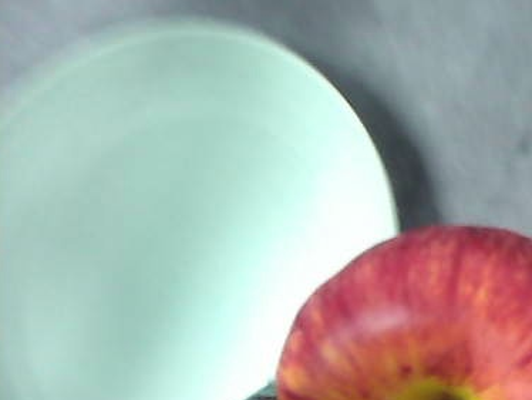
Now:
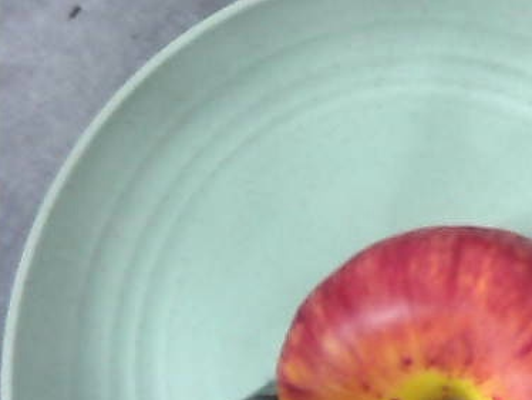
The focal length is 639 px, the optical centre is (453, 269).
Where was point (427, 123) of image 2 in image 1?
[186, 142]
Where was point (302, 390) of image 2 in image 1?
moved
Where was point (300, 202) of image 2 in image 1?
[112, 210]
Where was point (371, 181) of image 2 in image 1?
[155, 187]
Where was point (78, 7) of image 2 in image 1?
out of view
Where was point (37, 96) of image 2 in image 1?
out of view
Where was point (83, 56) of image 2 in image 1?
out of view
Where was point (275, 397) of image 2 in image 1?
on the gripper
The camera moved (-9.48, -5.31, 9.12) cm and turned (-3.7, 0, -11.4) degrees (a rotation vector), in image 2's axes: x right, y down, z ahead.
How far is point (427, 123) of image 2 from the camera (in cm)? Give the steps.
Match in image 1: (186, 142)
Lens distortion: small
With the camera's turn undone = (186, 142) rotated by (3.7, 0, 11.4) degrees = (216, 47)
Shift in x = 216 - 427 = -211 px
Pixels from centre = 216 - 453 = -237 px
Depth = (focal length * move right - pixels from centre * move ahead) / shift = (639 * (-9.48) - (-237) * 9.12) / (-211) = (-6057.72 - (-2161.44)) / (-211) = -3896.28 / (-211) = 18.5 cm
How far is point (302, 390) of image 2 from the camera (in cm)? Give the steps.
Match in image 1: it moved, so can't triangulate
Depth ~ 10.8 cm
